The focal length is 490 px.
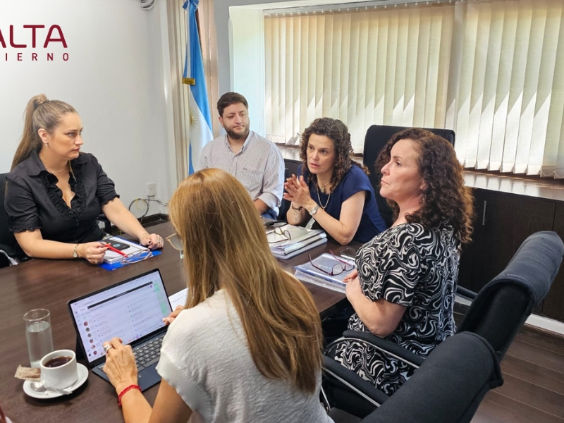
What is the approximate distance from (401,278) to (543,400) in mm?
1418

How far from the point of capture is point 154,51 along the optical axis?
14.9 ft

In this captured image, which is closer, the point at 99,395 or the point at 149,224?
the point at 99,395

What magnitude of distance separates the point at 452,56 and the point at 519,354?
1.98 meters

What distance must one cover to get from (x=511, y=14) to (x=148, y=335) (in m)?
2.94

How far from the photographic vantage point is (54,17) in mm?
3829

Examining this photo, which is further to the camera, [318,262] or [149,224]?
[149,224]

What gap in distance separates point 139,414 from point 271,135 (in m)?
3.58

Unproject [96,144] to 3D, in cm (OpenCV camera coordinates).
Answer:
(-164, -59, 424)

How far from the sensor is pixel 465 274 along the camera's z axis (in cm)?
306

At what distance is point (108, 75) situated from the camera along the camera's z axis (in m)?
4.25

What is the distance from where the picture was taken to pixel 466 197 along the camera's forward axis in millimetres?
1593

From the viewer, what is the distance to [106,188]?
2422 millimetres

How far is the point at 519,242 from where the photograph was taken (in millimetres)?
2804

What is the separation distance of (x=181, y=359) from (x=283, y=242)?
49.2 inches

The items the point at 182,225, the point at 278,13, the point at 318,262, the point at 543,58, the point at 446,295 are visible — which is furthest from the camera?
the point at 278,13

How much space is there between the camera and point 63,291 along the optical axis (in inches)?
67.0

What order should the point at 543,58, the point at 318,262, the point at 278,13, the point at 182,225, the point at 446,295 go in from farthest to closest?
1. the point at 278,13
2. the point at 543,58
3. the point at 318,262
4. the point at 446,295
5. the point at 182,225

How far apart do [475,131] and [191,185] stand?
2801 millimetres

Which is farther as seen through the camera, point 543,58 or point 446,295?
point 543,58

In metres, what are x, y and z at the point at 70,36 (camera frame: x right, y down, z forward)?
(-1.73, -1.44, 3.95)

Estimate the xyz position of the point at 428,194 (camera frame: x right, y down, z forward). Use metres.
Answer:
(0.45, -0.05, 1.50)

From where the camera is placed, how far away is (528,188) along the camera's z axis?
9.70 ft
